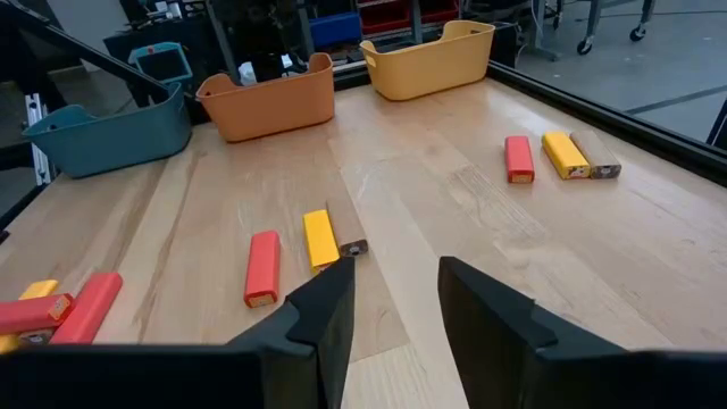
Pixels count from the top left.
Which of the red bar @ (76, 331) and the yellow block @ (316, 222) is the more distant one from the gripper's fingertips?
the red bar
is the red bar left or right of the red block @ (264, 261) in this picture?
left
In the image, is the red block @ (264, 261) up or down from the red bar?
up
